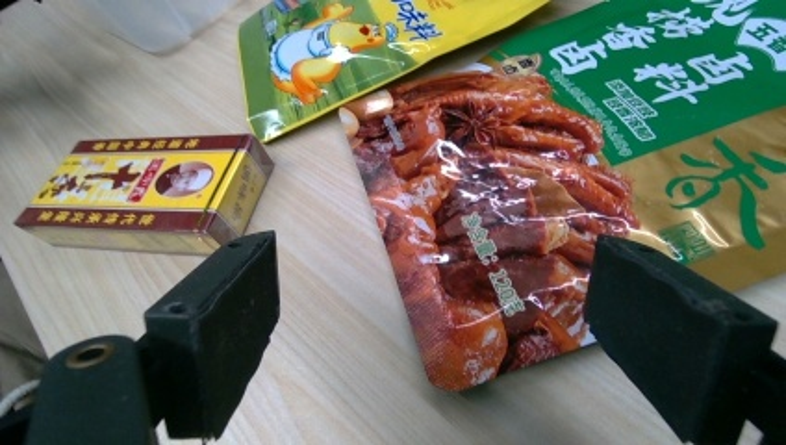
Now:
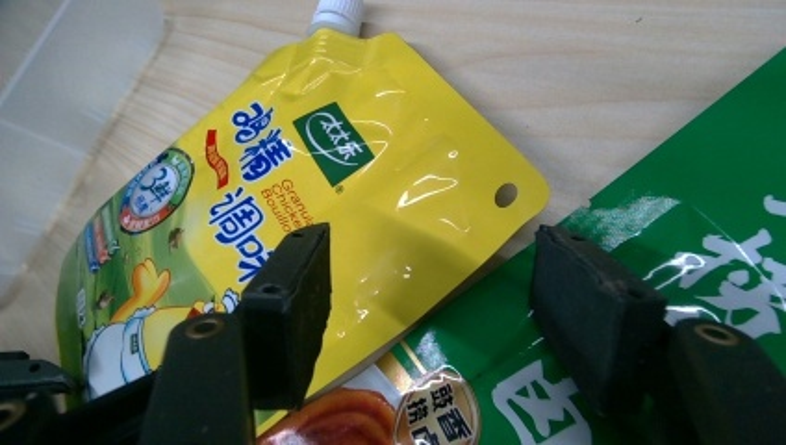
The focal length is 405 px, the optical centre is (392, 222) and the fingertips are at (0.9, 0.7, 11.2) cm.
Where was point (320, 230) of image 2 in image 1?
out of view
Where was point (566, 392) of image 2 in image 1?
[588, 50]
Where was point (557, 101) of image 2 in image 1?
out of view
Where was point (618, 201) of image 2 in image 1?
out of view
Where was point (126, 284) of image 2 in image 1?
[317, 13]
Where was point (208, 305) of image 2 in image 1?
[374, 26]
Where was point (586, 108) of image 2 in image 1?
out of view
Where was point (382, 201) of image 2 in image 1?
out of view
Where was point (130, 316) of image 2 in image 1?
[319, 25]
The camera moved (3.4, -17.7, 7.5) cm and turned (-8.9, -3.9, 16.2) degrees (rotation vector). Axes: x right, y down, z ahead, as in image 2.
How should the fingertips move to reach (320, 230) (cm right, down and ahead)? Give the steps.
Match in image 1: out of view, so can't triangulate
Estimated depth: about 9.6 cm
Right of the camera = (x - centre x) * depth / focal length = (320 - 392) * 9.6 / 405 = -1.7 cm
Down from the camera = (y - centre y) * depth / focal length = (230 - 222) * 9.6 / 405 = 0.2 cm
From the fingertips = (right, down, depth) - fingertips = (-1.7, 0.2, 9.6) - (0.9, 0.7, 11.2) = (-2.6, -0.5, -1.6) cm
Is that point where the fingertips would close? maybe
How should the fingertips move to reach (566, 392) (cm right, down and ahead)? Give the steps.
Match in image 1: (588, 50)
Lens distortion: small
With the camera's turn undone = (588, 50) rotated by (8.9, 3.9, -16.2) degrees = (570, -98)
Parallax in y = -98 - 392 = -490 px
Pixels from centre = -98 - 222 = -320 px
Depth = (focal length * move down - pixels from centre * move ahead) / parallax = (405 * (-17.7) - (-320) * 7.5) / (-490) = (-7168.5 - (-2400)) / (-490) = -4768.5 / (-490) = 9.7 cm
Right of the camera = (x - centre x) * depth / focal length = (566 - 392) * 9.7 / 405 = 4.2 cm
Down from the camera = (y - centre y) * depth / focal length = (392 - 222) * 9.7 / 405 = 4.1 cm
From the fingertips = (right, down, depth) - fingertips = (4.2, 4.1, 9.7) - (0.9, 0.7, 11.2) = (3.3, 3.4, -1.5) cm
Is that point where the fingertips would close? no
